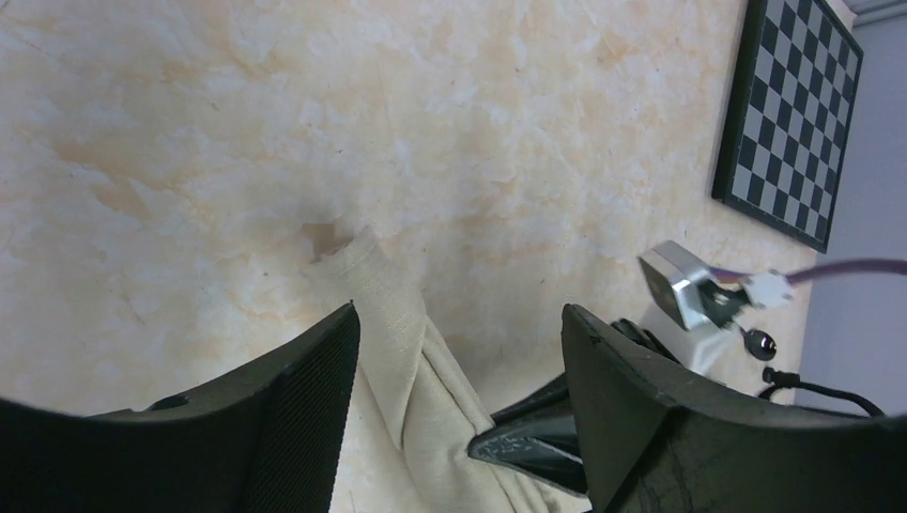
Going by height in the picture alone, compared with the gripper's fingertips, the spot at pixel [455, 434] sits lower.
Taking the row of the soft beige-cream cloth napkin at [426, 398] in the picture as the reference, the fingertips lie above it.
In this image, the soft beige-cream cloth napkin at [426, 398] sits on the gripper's left.
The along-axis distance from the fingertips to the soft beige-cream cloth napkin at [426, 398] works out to 3.4 centimeters.
